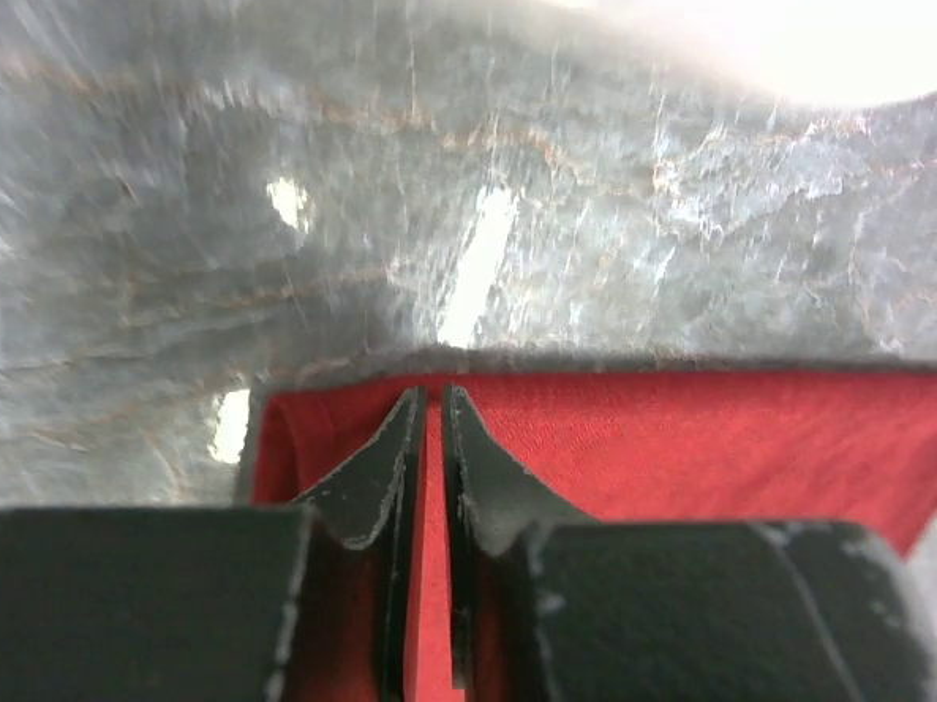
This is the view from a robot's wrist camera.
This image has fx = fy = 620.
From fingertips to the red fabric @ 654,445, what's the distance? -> The red fabric @ 654,445 sits 11.4 cm from the gripper's fingertips.
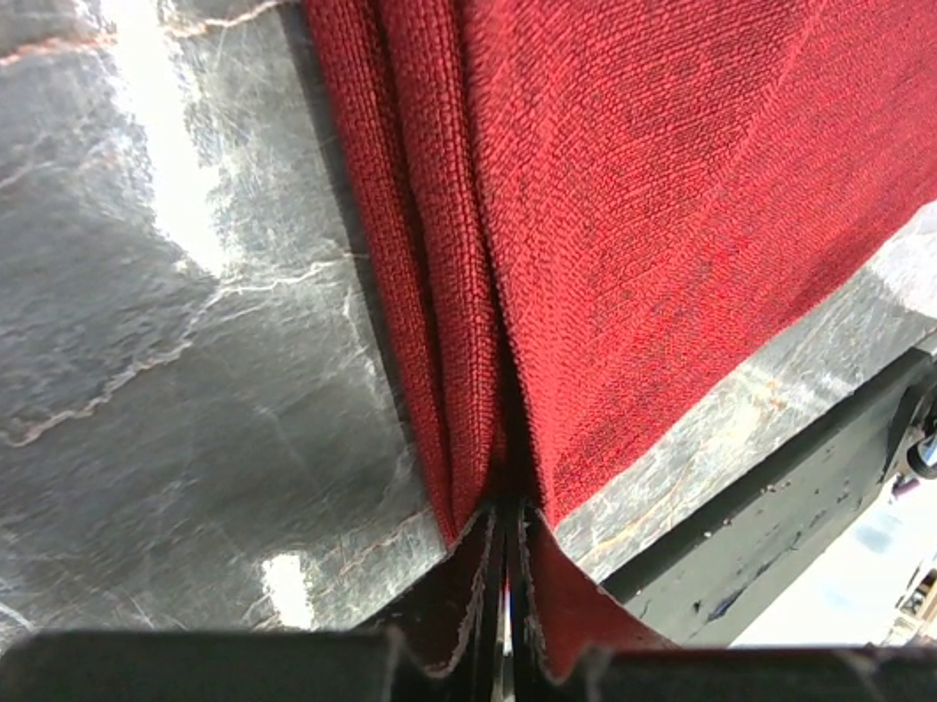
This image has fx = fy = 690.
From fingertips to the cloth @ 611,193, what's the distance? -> The cloth @ 611,193 sits 6.8 cm from the gripper's fingertips.
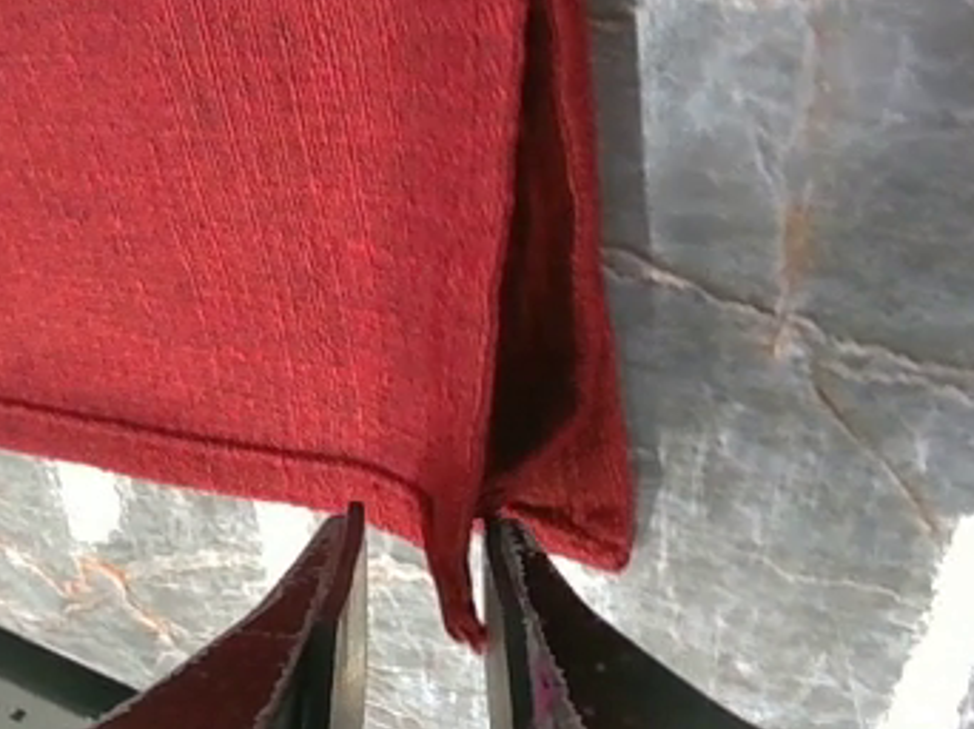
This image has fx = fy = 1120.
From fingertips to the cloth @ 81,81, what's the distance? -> The cloth @ 81,81 sits 8.0 cm from the gripper's fingertips.
